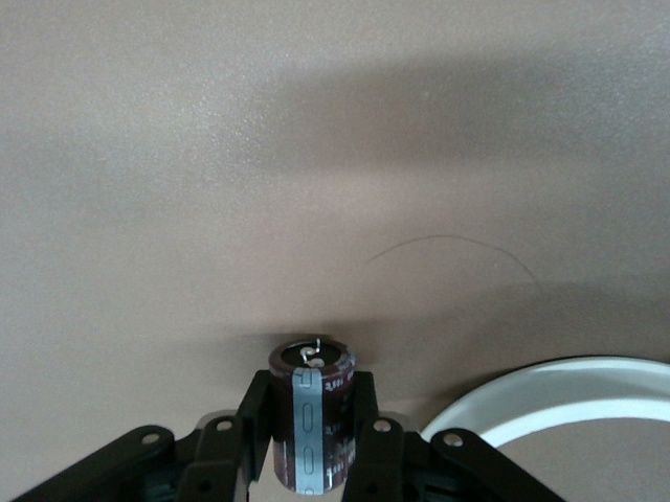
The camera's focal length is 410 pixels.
Distance of the spot at <601, 439> from the lens in cm? Round it. Answer: 17 cm.
How far off is the held capacitor near <311, 414> from the spot at <112, 65> in cm? Round it. Answer: 13 cm.
Give me the range from the camera to the held capacitor near <311, 414>. Measure in cm. Round it. Answer: 13 cm.
